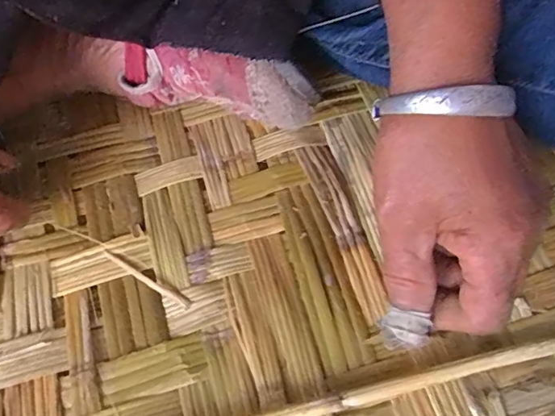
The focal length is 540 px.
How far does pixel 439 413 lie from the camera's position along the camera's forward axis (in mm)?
264

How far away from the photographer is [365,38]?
0.950 feet

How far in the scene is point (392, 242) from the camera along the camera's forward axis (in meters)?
0.25

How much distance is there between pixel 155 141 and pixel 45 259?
0.320ft

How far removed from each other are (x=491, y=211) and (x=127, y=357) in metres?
0.19

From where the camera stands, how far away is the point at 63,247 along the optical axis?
1.004 feet

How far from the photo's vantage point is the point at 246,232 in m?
0.31

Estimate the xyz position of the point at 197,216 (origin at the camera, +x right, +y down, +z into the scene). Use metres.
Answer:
(-0.047, 0.005, 0.312)

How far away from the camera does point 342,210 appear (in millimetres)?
311

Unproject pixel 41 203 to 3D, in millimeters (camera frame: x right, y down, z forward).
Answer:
(-142, -3, 322)

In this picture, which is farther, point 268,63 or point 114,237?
point 114,237

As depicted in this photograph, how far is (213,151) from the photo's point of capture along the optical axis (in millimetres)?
336

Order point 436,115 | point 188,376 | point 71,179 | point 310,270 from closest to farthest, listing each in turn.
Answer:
point 436,115 → point 188,376 → point 310,270 → point 71,179

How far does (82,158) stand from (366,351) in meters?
0.21

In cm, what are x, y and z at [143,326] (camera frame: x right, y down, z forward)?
(-7.0, 6.2, 28.2)

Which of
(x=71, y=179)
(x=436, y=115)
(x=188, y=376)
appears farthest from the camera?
(x=71, y=179)

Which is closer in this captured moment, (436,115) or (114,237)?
(436,115)

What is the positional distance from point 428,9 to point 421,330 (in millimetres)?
145

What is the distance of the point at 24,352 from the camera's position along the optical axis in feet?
0.90

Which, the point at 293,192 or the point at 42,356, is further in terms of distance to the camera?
the point at 293,192

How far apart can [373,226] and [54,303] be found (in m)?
0.18

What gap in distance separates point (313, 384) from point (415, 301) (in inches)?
2.52

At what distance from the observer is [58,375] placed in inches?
10.55
